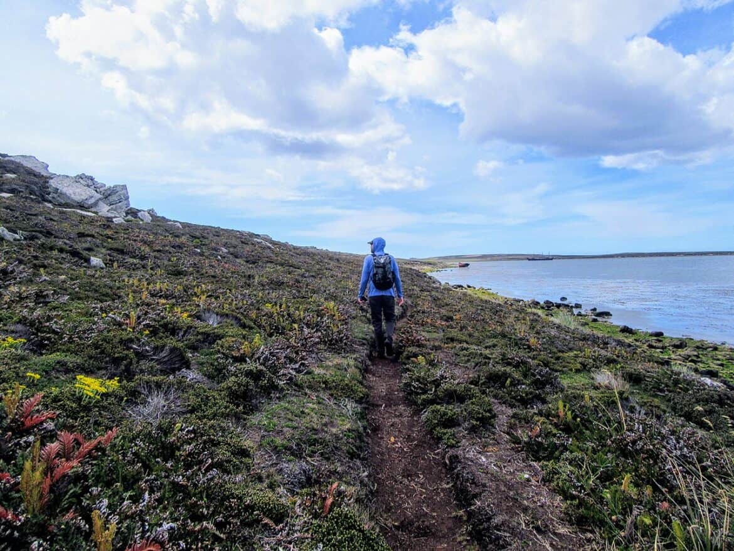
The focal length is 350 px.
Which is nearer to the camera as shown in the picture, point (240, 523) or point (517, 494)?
point (240, 523)

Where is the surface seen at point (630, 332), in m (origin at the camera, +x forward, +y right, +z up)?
(20.33, 15.14, -3.26)

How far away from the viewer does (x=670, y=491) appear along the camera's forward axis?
13.9ft

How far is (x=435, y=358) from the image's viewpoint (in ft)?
29.8

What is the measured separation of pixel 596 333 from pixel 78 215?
2840 cm

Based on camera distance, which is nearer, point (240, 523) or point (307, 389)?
point (240, 523)

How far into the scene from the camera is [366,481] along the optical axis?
453cm

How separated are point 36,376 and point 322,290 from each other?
37.5 feet

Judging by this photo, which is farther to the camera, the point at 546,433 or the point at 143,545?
the point at 546,433

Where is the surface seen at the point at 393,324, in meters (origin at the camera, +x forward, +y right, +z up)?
(9.83, 0.74, -1.35)

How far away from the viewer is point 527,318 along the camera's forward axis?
56.6 ft

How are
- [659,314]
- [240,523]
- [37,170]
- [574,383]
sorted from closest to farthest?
[240,523], [574,383], [659,314], [37,170]

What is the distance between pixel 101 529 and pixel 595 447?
586 cm

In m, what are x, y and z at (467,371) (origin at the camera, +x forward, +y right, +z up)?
(8.38, 2.37, -2.28)

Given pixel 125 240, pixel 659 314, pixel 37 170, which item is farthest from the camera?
pixel 37 170

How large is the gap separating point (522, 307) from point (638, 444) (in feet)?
71.6

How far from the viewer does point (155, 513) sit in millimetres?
2871

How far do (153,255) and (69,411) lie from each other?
13.1m

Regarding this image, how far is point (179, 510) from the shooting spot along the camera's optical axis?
3006 mm

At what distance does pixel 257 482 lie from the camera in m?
3.75

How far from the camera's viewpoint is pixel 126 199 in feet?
105

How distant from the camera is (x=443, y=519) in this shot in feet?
14.0

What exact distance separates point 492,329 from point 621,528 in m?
9.44
